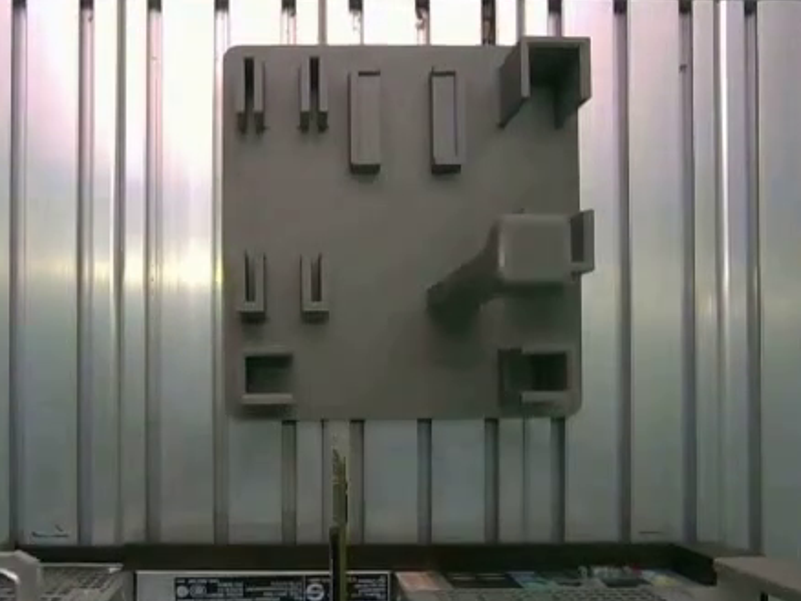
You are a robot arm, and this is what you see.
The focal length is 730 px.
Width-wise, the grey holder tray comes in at 20 centimeters.
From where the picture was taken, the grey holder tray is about 42 centimeters away.
